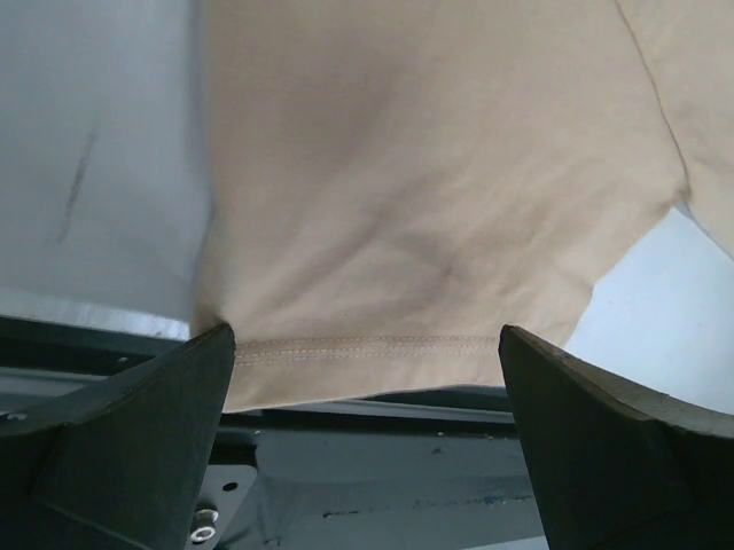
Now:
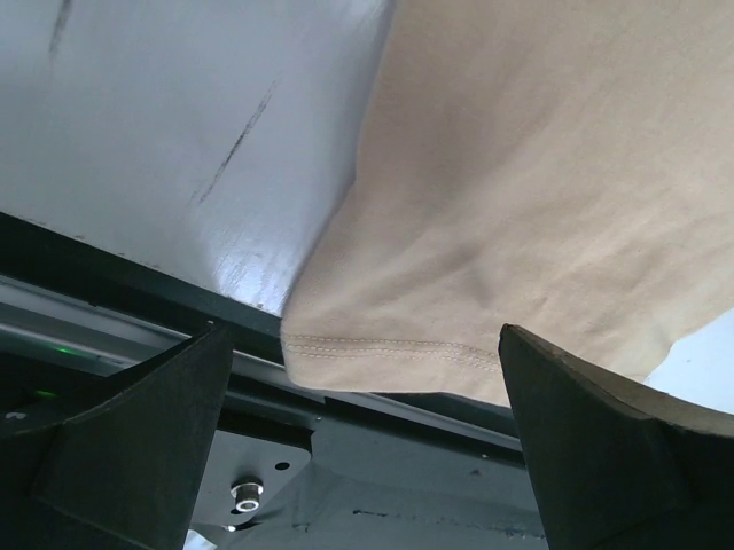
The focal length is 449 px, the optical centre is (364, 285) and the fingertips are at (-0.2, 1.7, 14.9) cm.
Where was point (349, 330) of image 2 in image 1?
[259, 334]
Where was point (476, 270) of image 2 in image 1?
[372, 256]
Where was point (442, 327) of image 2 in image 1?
[356, 319]
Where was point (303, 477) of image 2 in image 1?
[259, 492]
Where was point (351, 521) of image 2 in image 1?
[324, 526]
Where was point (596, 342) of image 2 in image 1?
[509, 300]
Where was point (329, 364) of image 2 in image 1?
[248, 374]
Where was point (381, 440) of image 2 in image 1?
[330, 440]
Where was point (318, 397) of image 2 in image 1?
[253, 411]
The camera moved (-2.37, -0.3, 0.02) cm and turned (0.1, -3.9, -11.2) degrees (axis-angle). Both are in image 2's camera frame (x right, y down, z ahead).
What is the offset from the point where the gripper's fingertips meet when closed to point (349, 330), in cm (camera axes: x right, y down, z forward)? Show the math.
Match in image 1: (259, 334)
Lens distortion: small
Without the rotation = (259, 334) rotated by (-0.1, 3.9, 11.2) degrees = (283, 316)
Parallax in x = 283 − 349 = -66 px
Pixels from centre = 283 − 364 = -81 px
Depth = (focal length × move right − pixels from centre × move ahead) ÷ parallax = (449 × (-2.37) − (-81) × 0.02) ÷ (-66) = (-1064.13 − (-1.62)) ÷ (-66) = -1062.51 ÷ (-66) = 16.1 cm
Right of the camera = (x − centre x) × depth ÷ focal length = (349 − 364) × 16.1 ÷ 449 = -0.5 cm
Down from the camera = (y − centre y) × depth ÷ focal length = (330 − 285) × 16.1 ÷ 449 = 1.6 cm
From the fingertips = (right, down, depth) − fingertips = (-0.5, 1.6, 16.1) − (-0.2, 1.7, 14.9) = (-0.3, -0.1, 1.2) cm
Would the fingertips close on that exact spot? maybe
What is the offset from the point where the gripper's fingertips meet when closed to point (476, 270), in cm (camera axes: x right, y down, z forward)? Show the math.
Match in image 1: (372, 256)
Lens distortion: small
Without the rotation = (372, 256) rotated by (-0.1, 3.9, 11.2) degrees = (408, 262)
Parallax in x = 408 − 476 = -68 px
Pixels from centre = 408 − 364 = 44 px
Depth = (focal length × move right − pixels from centre × move ahead) ÷ parallax = (449 × (-2.37) − 44 × 0.02) ÷ (-68) = (-1064.13 − 0.88) ÷ (-68) = -1065.01 ÷ (-68) = 15.7 cm
Right of the camera = (x − centre x) × depth ÷ focal length = (476 − 364) × 15.7 ÷ 449 = 3.9 cm
Down from the camera = (y − centre y) × depth ÷ focal length = (270 − 285) × 15.7 ÷ 449 = -0.5 cm
From the fingertips = (right, down, depth) − fingertips = (3.9, -0.5, 15.7) − (-0.2, 1.7, 14.9) = (4.1, -2.2, 0.8) cm
Would the fingertips close on that exact spot? no
